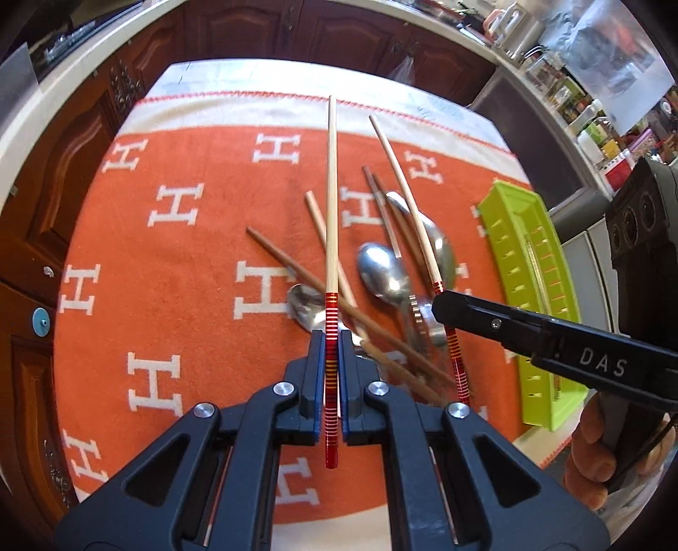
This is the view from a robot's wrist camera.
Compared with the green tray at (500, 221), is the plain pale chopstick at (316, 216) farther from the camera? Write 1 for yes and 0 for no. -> 0
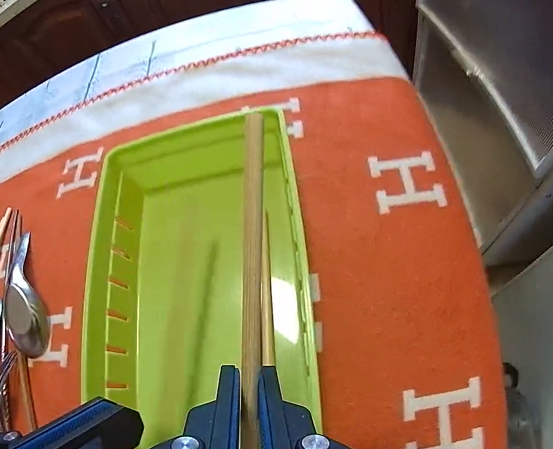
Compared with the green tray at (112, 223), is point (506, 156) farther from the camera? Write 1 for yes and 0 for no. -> 1
